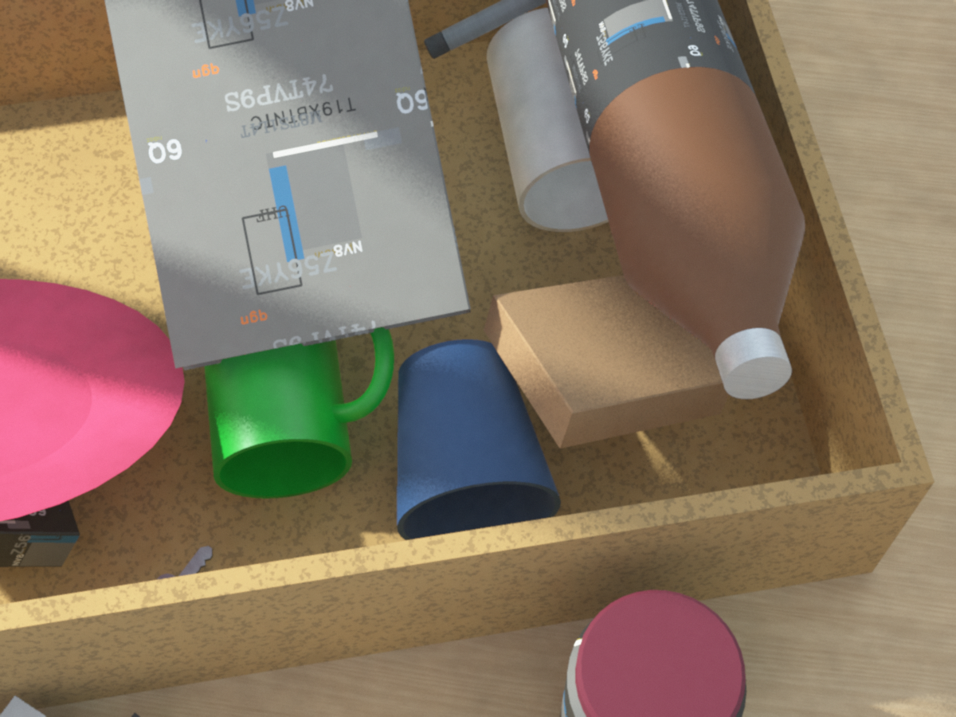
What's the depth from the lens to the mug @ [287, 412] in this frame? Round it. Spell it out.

seventy-two centimetres

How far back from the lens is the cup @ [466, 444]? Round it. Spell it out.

seventy centimetres

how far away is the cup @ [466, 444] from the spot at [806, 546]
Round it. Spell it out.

seventeen centimetres

